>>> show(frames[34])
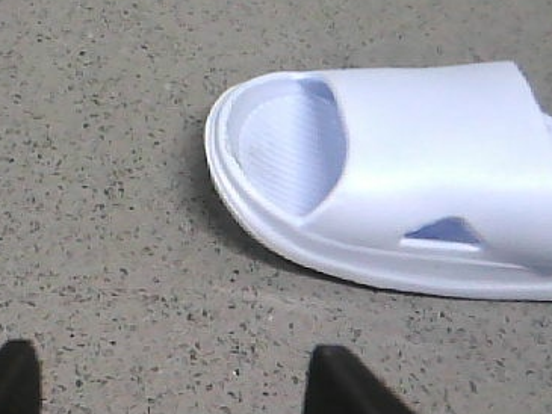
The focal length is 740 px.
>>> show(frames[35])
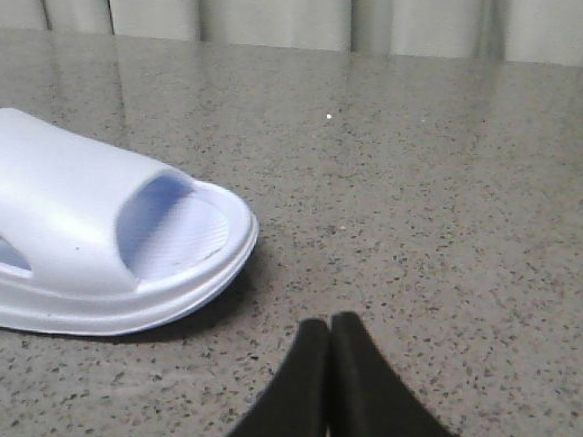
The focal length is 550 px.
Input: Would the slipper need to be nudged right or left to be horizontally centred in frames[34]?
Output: left
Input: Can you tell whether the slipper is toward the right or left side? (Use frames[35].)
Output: left
